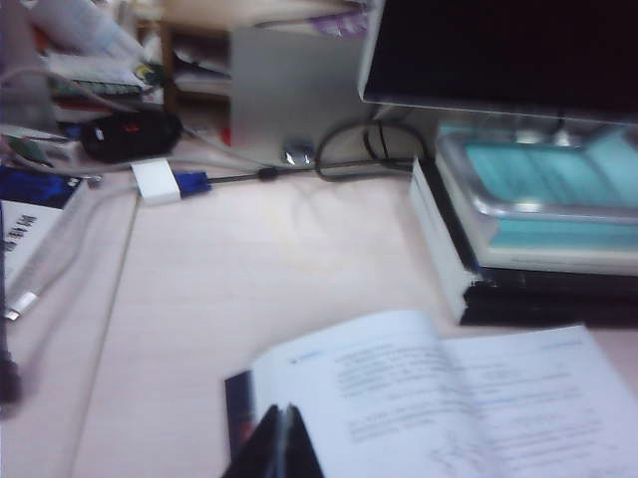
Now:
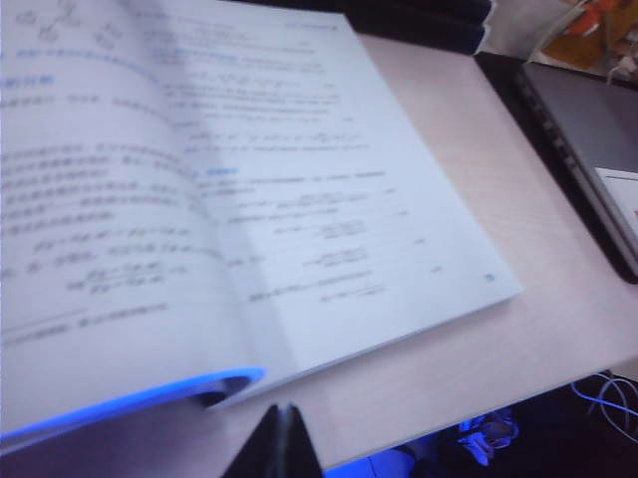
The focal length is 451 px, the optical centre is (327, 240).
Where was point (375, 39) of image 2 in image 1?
[607, 332]
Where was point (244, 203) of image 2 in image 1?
out of view
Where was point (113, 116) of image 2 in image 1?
out of view
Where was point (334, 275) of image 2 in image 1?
out of view
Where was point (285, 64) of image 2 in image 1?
[551, 393]
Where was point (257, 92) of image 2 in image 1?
[540, 432]
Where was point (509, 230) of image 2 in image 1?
out of view
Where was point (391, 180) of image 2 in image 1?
out of view
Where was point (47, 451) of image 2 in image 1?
out of view
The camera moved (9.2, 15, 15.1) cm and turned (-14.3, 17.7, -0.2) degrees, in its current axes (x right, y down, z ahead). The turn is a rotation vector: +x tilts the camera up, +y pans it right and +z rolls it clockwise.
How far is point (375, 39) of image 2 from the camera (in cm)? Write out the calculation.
In image 1: (607, 332)
Lens distortion: small
Without the rotation = (607, 332) rotated by (14.3, -17.7, 0.2) degrees = (437, 214)
Shift in y = 214 − 39 = 175 px
Pixels from centre = 214 − 240 = -26 px
Depth = (focal length × move down − pixels from centre × move ahead) / shift = (451 × 15 − (-26) × 15.1) / 175 = (6765 − (-392.6)) / 175 = 7157.6 / 175 = 40.9 cm
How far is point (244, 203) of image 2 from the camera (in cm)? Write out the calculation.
In image 1: out of view, so can't triangulate
Depth by eye ≈ 22.6 cm
